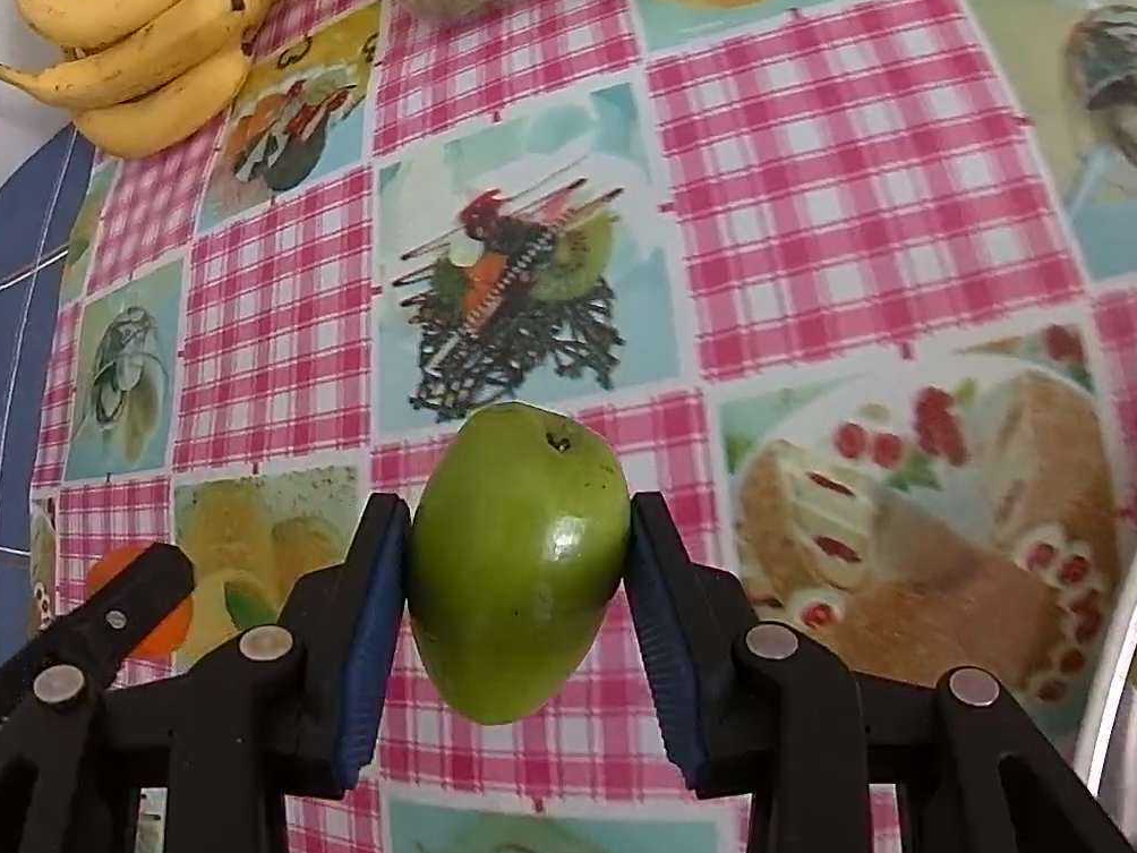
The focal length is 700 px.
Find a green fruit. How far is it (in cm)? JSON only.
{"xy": [516, 563], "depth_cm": 10.0}
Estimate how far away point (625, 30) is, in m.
0.251
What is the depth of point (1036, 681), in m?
0.128
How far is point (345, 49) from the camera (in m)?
0.342
